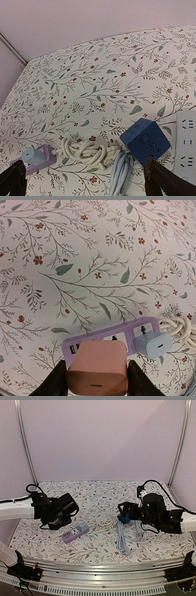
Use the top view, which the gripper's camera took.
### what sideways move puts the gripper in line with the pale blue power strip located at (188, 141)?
The TCP must translate sideways to align with the pale blue power strip located at (188, 141), by 183 millimetres right.

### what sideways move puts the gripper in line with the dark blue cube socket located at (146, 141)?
The TCP must translate sideways to align with the dark blue cube socket located at (146, 141), by 94 millimetres right.

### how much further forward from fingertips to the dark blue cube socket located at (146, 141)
The axial distance from the jaws to the dark blue cube socket located at (146, 141) is 81 millimetres.

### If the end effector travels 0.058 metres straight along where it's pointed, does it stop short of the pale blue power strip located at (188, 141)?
Yes.

